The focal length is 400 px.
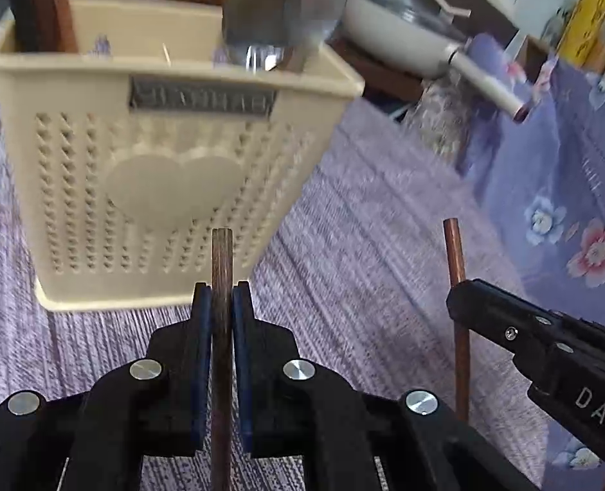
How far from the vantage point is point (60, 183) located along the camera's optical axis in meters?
0.12

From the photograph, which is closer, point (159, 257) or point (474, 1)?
point (159, 257)

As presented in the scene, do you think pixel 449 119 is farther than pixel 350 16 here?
Yes

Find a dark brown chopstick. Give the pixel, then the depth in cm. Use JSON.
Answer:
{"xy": [222, 264], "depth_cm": 12.4}

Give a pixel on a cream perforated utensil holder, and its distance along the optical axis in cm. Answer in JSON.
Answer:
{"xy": [167, 174], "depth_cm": 14.1}

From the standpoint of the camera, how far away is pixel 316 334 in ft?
0.81

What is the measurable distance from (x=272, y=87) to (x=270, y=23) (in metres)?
0.05

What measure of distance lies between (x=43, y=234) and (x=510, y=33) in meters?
1.07

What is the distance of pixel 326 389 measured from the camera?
79 mm

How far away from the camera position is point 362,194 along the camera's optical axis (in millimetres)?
370

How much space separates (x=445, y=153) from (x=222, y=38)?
687 mm

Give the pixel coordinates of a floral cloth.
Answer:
(595, 200)

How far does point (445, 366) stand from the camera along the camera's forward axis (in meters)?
0.27

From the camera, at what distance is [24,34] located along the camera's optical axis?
103 millimetres

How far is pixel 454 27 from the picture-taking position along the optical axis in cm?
67.5

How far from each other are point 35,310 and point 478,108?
758 millimetres

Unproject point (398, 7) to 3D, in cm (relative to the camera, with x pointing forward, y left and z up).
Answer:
(60.8, -19.6, 41.7)

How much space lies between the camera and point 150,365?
0.08 meters

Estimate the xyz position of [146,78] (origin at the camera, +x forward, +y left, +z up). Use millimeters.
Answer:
(106, 47, 51)

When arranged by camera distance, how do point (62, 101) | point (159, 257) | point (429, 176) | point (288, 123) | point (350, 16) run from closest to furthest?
point (62, 101), point (288, 123), point (159, 257), point (429, 176), point (350, 16)
